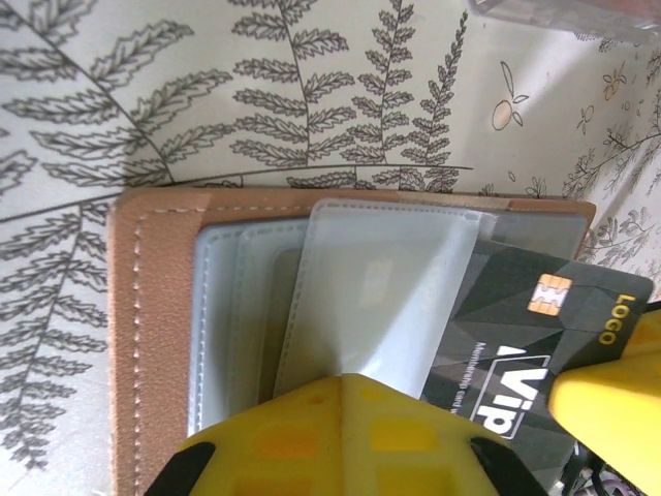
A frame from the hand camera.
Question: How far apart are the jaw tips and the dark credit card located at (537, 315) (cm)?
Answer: Approximately 6.3 centimetres.

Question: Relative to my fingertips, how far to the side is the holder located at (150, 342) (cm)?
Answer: Looks like 3.3 centimetres left.

